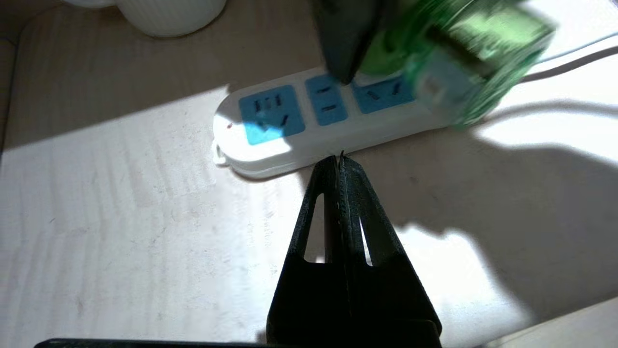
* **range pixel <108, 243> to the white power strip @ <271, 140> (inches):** 4.7
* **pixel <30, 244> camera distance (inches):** 7.8
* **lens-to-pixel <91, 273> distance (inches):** 7.3
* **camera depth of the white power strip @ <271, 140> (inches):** 7.1
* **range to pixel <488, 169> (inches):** 7.5
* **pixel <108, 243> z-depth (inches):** 7.6
